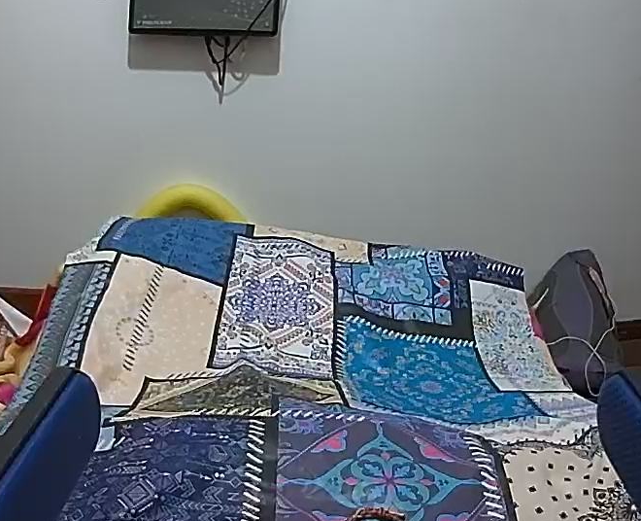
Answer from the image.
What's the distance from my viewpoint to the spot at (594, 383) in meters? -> Approx. 1.52 meters
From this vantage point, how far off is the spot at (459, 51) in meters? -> Approx. 1.59 meters
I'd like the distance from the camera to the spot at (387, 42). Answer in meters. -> Approx. 1.56 meters
